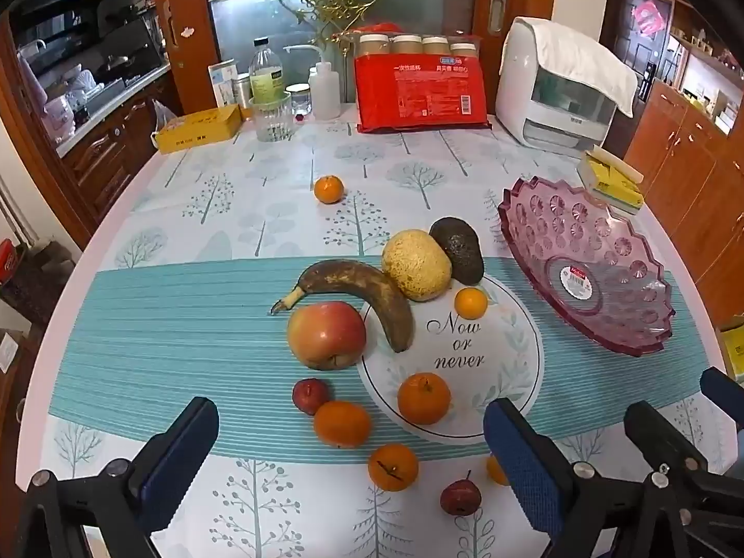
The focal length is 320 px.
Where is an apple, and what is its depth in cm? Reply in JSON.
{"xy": [324, 334], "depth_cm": 25.6}
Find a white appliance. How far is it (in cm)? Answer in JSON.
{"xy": [551, 112], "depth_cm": 44.2}
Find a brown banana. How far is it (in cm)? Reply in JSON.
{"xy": [330, 276], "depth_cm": 32.5}
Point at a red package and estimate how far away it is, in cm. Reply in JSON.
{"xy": [402, 89], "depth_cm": 47.7}
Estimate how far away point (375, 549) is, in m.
0.207
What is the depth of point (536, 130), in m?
0.503
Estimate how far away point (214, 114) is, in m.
0.557
